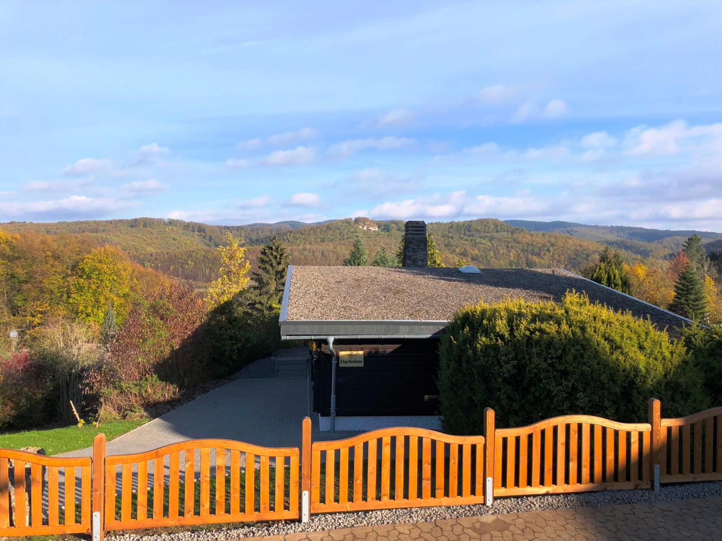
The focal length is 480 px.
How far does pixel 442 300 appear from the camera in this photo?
33.1ft

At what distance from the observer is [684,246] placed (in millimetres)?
59594

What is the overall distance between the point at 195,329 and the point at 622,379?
1259 cm

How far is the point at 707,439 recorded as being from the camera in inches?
210

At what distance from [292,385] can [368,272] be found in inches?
196

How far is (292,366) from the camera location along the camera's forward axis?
709 inches

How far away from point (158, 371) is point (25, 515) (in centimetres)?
1001

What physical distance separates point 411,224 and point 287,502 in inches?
440

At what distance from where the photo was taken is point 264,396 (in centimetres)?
1392

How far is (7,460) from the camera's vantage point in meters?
4.39

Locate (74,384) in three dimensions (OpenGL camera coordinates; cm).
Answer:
(-990, -394, -1666)

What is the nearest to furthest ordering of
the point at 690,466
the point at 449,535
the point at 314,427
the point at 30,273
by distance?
the point at 449,535 → the point at 690,466 → the point at 314,427 → the point at 30,273

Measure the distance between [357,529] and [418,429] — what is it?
3.59ft

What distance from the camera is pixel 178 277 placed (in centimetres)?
6244

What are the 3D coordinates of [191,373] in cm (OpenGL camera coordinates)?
(-533, -323, -1516)

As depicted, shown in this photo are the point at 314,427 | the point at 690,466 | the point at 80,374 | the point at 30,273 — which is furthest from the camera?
the point at 30,273

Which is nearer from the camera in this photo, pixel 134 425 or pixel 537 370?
pixel 537 370

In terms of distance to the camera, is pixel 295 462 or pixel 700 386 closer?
pixel 295 462

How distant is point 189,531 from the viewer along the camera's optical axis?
456 cm

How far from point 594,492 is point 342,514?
2741 mm

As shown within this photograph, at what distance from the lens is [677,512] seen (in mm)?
4848

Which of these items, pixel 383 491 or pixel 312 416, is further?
pixel 312 416

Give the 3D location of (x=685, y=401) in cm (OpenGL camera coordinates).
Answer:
(392, -158, -581)
